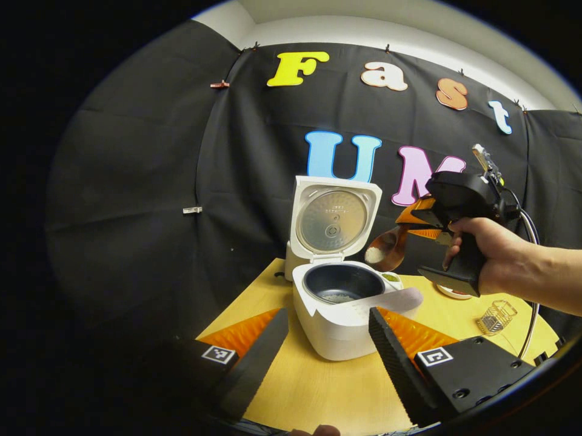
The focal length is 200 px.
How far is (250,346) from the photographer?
84 mm

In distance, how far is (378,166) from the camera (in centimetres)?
72.4

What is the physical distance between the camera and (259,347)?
0.283 ft

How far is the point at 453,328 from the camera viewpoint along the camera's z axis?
31.1cm

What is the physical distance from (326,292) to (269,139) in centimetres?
72.2

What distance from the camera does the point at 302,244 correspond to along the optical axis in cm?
49.8

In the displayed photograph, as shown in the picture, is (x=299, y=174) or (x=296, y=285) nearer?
(x=296, y=285)

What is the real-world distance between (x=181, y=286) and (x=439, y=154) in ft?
4.50

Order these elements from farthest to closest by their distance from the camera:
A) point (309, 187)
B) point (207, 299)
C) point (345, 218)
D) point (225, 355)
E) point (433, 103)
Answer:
point (207, 299) → point (433, 103) → point (345, 218) → point (309, 187) → point (225, 355)

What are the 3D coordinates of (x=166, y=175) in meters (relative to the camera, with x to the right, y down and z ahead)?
(-0.519, -0.192, 0.657)

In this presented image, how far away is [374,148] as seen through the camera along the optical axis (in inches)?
27.98

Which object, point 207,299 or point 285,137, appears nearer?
point 285,137

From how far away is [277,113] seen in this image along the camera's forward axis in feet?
2.47

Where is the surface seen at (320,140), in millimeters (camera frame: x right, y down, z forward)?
(111, -372, 747)

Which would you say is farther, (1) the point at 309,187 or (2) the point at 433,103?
(2) the point at 433,103

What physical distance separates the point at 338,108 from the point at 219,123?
0.56 meters

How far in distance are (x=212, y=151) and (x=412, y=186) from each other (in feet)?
3.05

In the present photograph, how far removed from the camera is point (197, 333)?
799 mm

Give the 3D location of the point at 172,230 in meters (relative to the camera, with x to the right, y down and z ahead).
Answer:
(-0.518, 0.055, 0.725)

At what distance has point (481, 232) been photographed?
133mm

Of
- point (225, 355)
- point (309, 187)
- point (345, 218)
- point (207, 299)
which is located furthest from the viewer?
point (207, 299)

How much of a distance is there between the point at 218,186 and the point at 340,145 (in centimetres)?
58.7

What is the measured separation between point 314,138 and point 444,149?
0.60m
